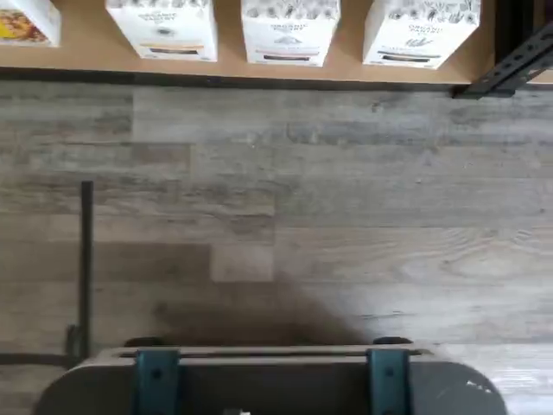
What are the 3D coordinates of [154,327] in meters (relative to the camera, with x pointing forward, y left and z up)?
(0.886, 0.220, -0.187)

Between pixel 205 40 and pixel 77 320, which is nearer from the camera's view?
pixel 205 40

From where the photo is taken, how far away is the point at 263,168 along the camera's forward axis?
898mm

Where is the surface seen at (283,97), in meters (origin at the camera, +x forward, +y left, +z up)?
(0.907, 0.000, 0.208)

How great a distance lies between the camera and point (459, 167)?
35.76 inches

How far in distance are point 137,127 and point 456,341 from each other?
25.91 inches

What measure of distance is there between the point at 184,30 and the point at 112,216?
345 mm

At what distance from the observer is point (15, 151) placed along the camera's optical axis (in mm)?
890

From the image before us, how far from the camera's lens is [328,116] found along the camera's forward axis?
90.7 centimetres

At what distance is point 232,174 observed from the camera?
2.939 feet

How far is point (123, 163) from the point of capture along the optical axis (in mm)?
893

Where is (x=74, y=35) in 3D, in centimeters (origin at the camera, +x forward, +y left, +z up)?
(83.4, 33.2, 28.7)

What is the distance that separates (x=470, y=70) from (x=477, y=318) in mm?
415

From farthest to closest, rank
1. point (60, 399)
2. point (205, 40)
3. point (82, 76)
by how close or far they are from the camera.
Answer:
point (82, 76)
point (205, 40)
point (60, 399)

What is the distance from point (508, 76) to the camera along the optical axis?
80.8 cm

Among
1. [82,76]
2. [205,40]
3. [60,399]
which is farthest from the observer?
[82,76]

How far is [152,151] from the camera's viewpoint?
89.5cm

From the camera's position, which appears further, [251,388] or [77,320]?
[77,320]

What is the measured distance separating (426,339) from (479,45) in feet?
1.616

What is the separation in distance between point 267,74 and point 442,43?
0.271 metres

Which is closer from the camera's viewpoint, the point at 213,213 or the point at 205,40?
the point at 205,40

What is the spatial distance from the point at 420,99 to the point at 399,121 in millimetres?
53

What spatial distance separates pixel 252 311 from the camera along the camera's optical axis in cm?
88.8
